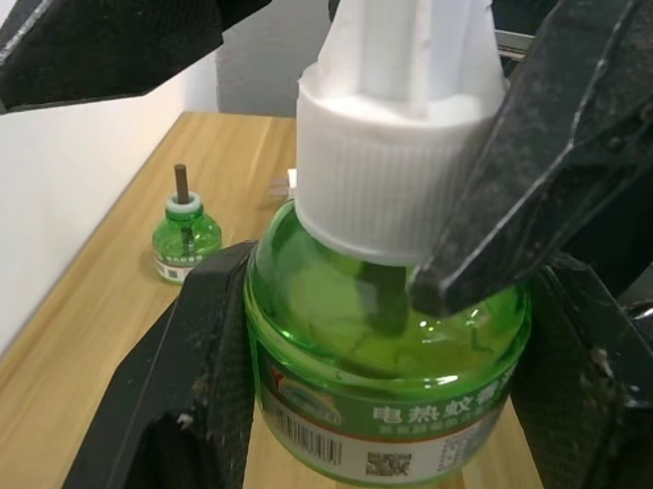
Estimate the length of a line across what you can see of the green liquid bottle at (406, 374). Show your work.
True size ≈ 3.7 cm
Endpoints: (248, 317), (501, 409)
Apparent size = sqrt((501 - 248)^2 + (409 - 317)^2) = 269 px
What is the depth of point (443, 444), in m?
0.069
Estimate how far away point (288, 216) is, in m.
0.073
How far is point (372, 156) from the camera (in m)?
0.053
